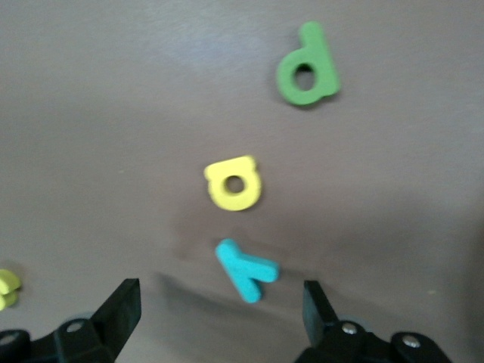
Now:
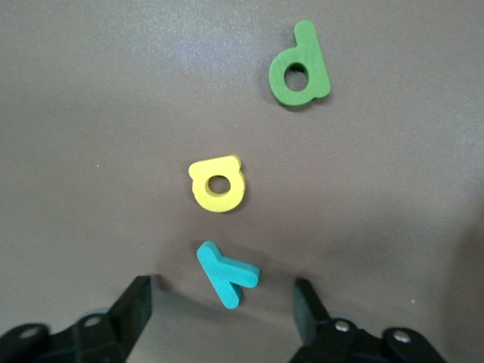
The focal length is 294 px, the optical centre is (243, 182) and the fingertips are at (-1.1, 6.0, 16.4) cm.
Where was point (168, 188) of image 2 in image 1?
[186, 190]
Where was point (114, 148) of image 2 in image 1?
[135, 154]
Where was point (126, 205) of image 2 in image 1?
[147, 207]
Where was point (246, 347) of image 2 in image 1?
[268, 340]
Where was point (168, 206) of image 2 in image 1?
[187, 206]
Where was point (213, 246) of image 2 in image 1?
[232, 243]
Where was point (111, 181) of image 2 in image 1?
[132, 186]
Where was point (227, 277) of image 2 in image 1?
[246, 272]
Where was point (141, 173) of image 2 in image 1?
[161, 177]
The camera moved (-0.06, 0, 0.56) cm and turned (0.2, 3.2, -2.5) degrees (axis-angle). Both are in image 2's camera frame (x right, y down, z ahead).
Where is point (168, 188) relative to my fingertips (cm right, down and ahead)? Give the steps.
Match in image 1: (186, 190)
Lens distortion: small
Without the rotation = (186, 190) rotated by (-0.2, -3.2, 2.5) degrees = (168, 188)
Parallax in x = 168 − 168 = 0 px, too small to triangulate
Depth ≈ 14.7 cm
Right of the camera = (x − centre x) × depth / focal length = (168 − 243) × 14.7 / 294 = -3.8 cm
Down from the camera = (y − centre y) × depth / focal length = (188 − 182) × 14.7 / 294 = 0.3 cm
From the fingertips = (right, down, depth) − fingertips = (-3.8, 0.3, 14.7) − (-1.1, 6.0, 16.4) = (-2.7, -5.7, -1.7) cm
Is that point where the fingertips would close? no
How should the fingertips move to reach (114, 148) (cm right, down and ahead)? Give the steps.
Match in image 1: (135, 154)
Lens distortion: small
Without the rotation = (135, 154) rotated by (-0.2, -3.2, 2.5) degrees = (117, 149)
Parallax in x = 117 − 114 = 3 px, too small to triangulate
Depth ≈ 14.7 cm
Right of the camera = (x − centre x) × depth / focal length = (114 − 243) × 14.7 / 294 = -6.5 cm
Down from the camera = (y − centre y) × depth / focal length = (148 − 182) × 14.7 / 294 = -1.7 cm
From the fingertips = (right, down, depth) − fingertips = (-6.5, -1.7, 14.7) − (-1.1, 6.0, 16.4) = (-5.4, -7.7, -1.7) cm
Is that point where the fingertips would close? no
